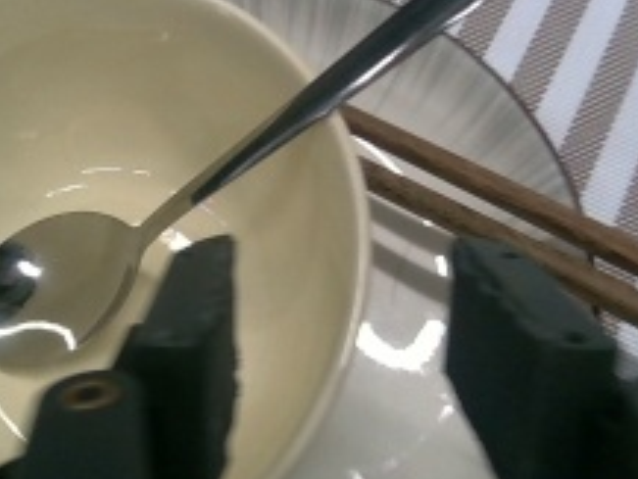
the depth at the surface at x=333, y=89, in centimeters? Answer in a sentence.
Along the camera's viewing axis, the surface at x=333, y=89 is 11.4 cm out.

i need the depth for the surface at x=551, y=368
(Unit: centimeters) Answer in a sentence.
The distance between the lens and the surface at x=551, y=368 is 7.3 cm.

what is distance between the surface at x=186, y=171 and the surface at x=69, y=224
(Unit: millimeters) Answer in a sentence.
Going straight from the surface at x=186, y=171 to the surface at x=69, y=224 covers 33 mm.

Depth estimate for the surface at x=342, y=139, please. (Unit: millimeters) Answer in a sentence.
The camera sees the surface at x=342, y=139 at a depth of 112 mm.

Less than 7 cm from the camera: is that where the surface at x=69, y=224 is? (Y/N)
N

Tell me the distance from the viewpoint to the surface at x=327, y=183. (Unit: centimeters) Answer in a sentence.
The surface at x=327, y=183 has a depth from the camera of 12.3 cm.

